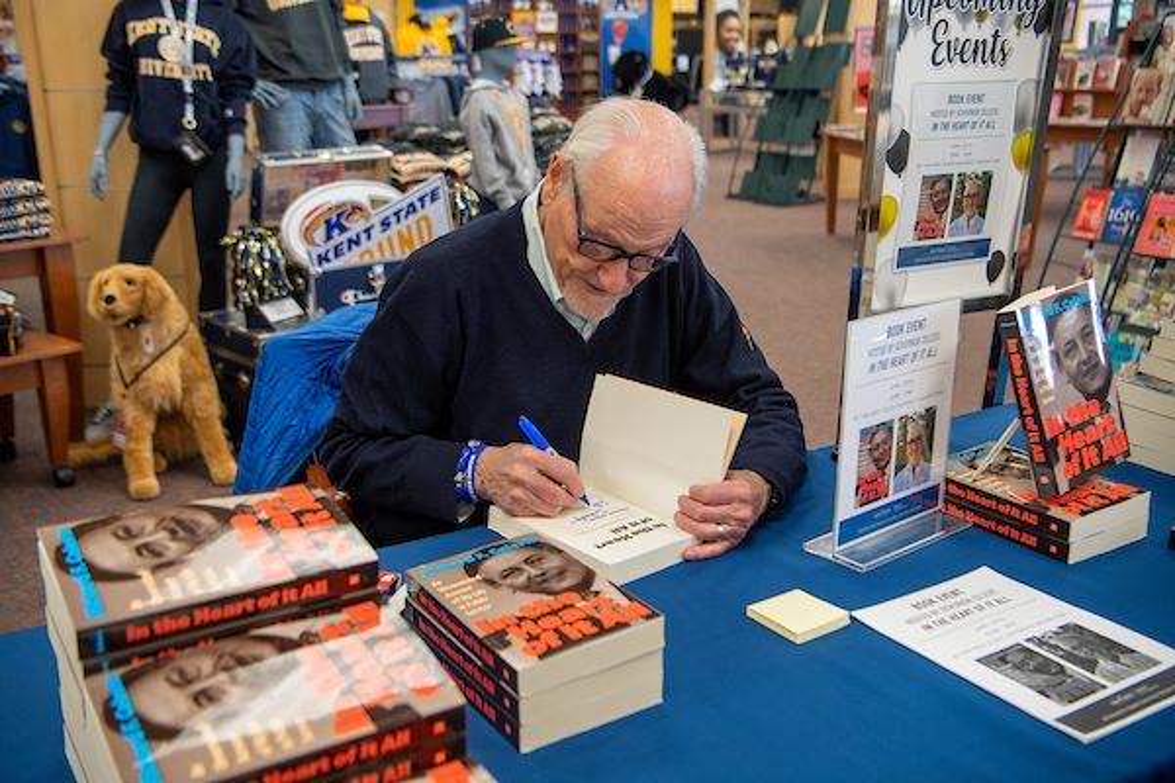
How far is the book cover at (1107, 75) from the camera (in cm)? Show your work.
Opposite edges: (1110, 57), (1103, 90)
Physical size: about 22.3 cm
Size in pixels = sqrt((1110 - 1103)^2 + (90 - 57)^2) = 34 px
Focal length: about 1070 px
Depth = focal length * physical size / size in pixels = 1070 * 22.3 / 34 = 701.8 cm
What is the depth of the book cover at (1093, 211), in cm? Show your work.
Opposite edges: (1099, 187), (1082, 240)
Physical size: about 18.8 cm
Size in pixels = sqrt((1099 - 1082)^2 + (240 - 187)^2) = 56 px
Depth = focal length * physical size / size in pixels = 1070 * 18.8 / 56 = 359.2 cm
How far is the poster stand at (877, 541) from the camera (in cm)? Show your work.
Opposite edges: (813, 555), (963, 521)
Physical size: about 20.4 cm
Size in pixels = sqrt((963 - 813)^2 + (555 - 521)^2) = 154 px
Depth = focal length * physical size / size in pixels = 1070 * 20.4 / 154 = 141.7 cm
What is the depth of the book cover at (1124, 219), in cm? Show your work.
Opposite edges: (1129, 186), (1114, 244)
Physical size: about 17.2 cm
Size in pixels = sqrt((1129 - 1114)^2 + (244 - 186)^2) = 60 px
Depth = focal length * physical size / size in pixels = 1070 * 17.2 / 60 = 306.7 cm
